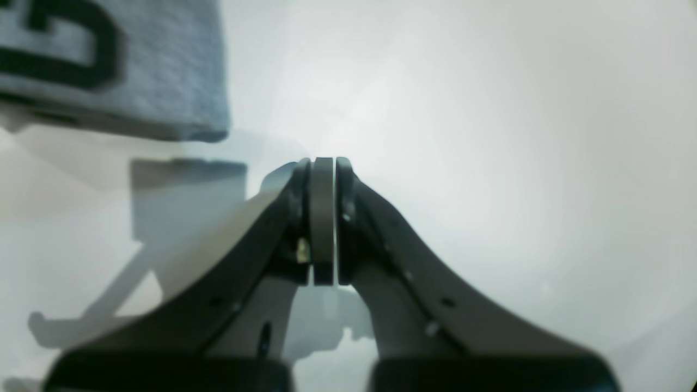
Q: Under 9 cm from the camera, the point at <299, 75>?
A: No
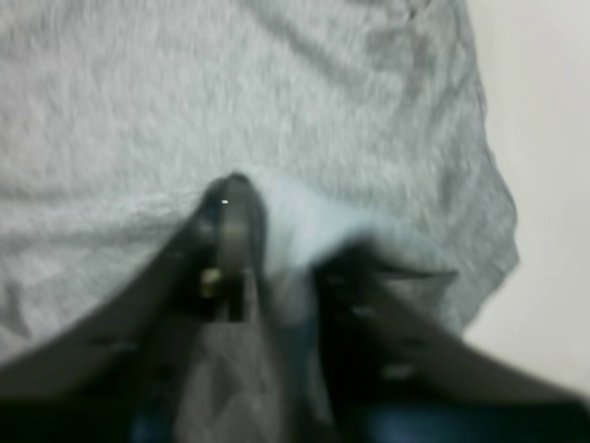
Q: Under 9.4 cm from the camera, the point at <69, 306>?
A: No
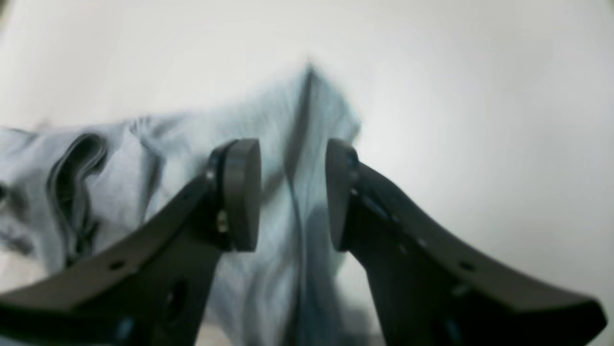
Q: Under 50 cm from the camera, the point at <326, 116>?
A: Yes
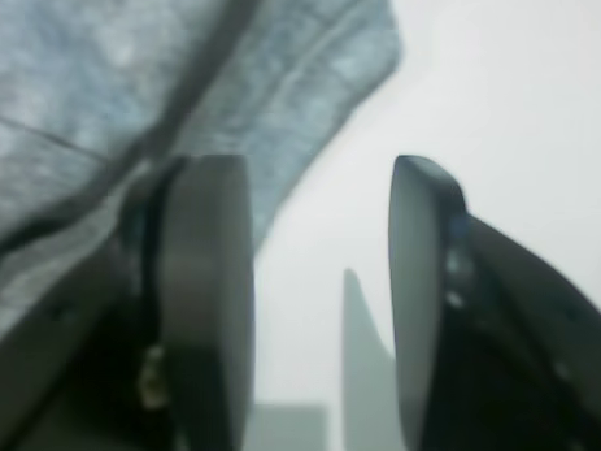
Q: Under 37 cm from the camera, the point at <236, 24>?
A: Yes
